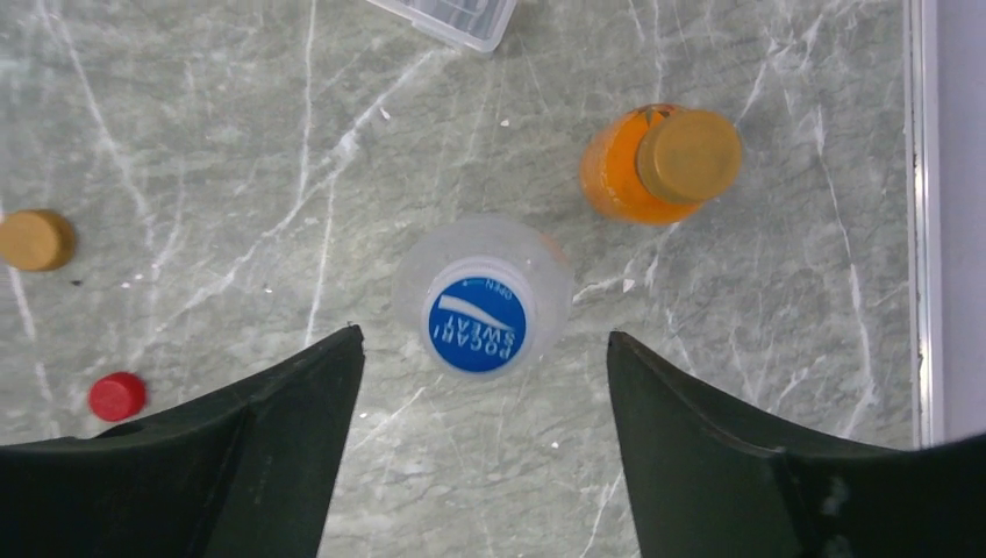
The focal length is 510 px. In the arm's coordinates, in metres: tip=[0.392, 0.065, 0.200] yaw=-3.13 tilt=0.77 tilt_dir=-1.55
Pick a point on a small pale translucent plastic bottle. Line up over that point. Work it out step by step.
Small pale translucent plastic bottle: pixel (484, 279)
Where the gripper would land: (482, 339)
Offset right in the picture ≈ 0.001 m
Offset up in the picture ≈ 0.020 m
Picture right, in the arm's axes = (cos(yaw), sin(yaw)) = (cos(-3.13), sin(-3.13)) = (-1.000, -0.012)
Picture up, in the arm's axes = (-sin(yaw), cos(yaw)) = (0.012, -1.000)
Move = offset right × picture right + offset up × picture up = 0.001 × (-1.000, -0.012) + 0.020 × (0.012, -1.000) = (-0.001, -0.020) m
Goal = tip + move = (0.392, 0.065) + (-0.001, -0.020) = (0.391, 0.045) m
Distance to move = √((-0.001)² + (-0.020)²) = 0.02002 m
Already lined up (within 0.02 m)? 0.02002 ≥ 0.02, so no
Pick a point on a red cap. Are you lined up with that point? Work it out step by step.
Red cap: pixel (118, 394)
Where the gripper would land: (482, 339)
Offset right in the picture ≈ -0.251 m
Offset up in the picture ≈ -0.078 m
Picture right, in the arm's axes = (cos(yaw), sin(yaw)) = (cos(-3.13), sin(-3.13)) = (-1.000, -0.012)
Picture up, in the arm's axes = (-sin(yaw), cos(yaw)) = (0.012, -1.000)
Move = offset right × picture right + offset up × picture up = -0.251 × (-1.000, -0.012) + (-0.078) × (0.012, -1.000) = (0.250, 0.081) m
Goal = tip + move = (0.392, 0.065) + (0.250, 0.081) = (0.642, 0.146) m
Distance to move = √(0.250² + 0.081²) = 0.263 m
Lined up (within 0.02 m)? 0.263 ≥ 0.02, so no
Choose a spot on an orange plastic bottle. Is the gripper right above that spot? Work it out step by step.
Orange plastic bottle: pixel (662, 159)
Where the gripper would land: (482, 339)
Offset right in the picture ≈ 0.073 m
Offset up in the picture ≈ 0.061 m
Picture right, in the arm's axes = (cos(yaw), sin(yaw)) = (cos(-3.13), sin(-3.13)) = (-1.000, -0.012)
Picture up, in the arm's axes = (-sin(yaw), cos(yaw)) = (0.012, -1.000)
Move = offset right × picture right + offset up × picture up = 0.073 × (-1.000, -0.012) + 0.061 × (0.012, -1.000) = (-0.072, -0.062) m
Goal = tip + move = (0.392, 0.065) + (-0.072, -0.062) = (0.320, 0.003) m
Distance to move = √((-0.072)² + (-0.062)²) = 0.095 m
Lined up (within 0.02 m)? 0.095 ≥ 0.02, so no
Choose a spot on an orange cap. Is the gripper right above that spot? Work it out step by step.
Orange cap: pixel (35, 229)
Where the gripper would land: (482, 339)
Offset right in the picture ≈ -0.292 m
Offset up in the picture ≈ 0.031 m
Picture right, in the arm's axes = (cos(yaw), sin(yaw)) = (cos(-3.13), sin(-3.13)) = (-1.000, -0.012)
Picture up, in the arm's axes = (-sin(yaw), cos(yaw)) = (0.012, -1.000)
Move = offset right × picture right + offset up × picture up = -0.292 × (-1.000, -0.012) + 0.031 × (0.012, -1.000) = (0.292, -0.027) m
Goal = tip + move = (0.392, 0.065) + (0.292, -0.027) = (0.684, 0.038) m
Distance to move = √(0.292² + (-0.027)²) = 0.293 m
Lined up (within 0.02 m)? 0.293 ≥ 0.02, so no
